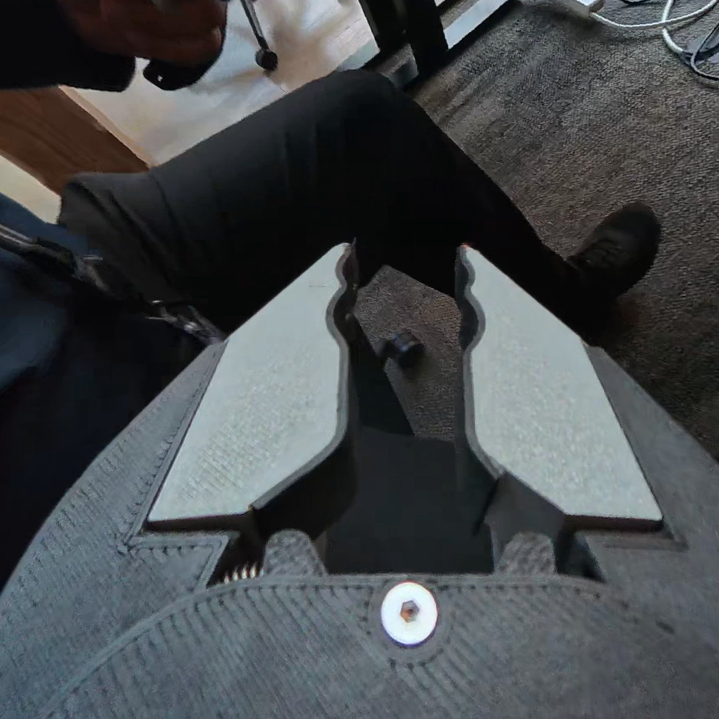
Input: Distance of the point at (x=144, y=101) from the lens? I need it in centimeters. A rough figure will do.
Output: Approx. 169 cm.
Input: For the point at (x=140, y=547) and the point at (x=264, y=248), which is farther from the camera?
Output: The point at (x=264, y=248).
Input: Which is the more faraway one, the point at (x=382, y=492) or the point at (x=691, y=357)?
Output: The point at (x=691, y=357).
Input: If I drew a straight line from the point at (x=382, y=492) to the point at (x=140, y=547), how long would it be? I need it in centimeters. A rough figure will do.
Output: Approx. 10 cm.
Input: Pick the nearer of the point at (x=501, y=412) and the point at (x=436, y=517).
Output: The point at (x=501, y=412).
